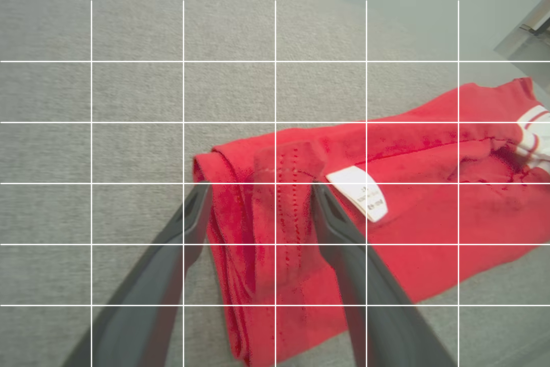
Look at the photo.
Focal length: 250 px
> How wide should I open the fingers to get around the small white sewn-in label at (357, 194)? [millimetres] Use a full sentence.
A grasp on the small white sewn-in label at (357, 194) requires a jaw opening of about 31 millimetres.
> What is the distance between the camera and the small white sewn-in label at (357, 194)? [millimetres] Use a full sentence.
By my estimate, the small white sewn-in label at (357, 194) is 126 millimetres from the camera.
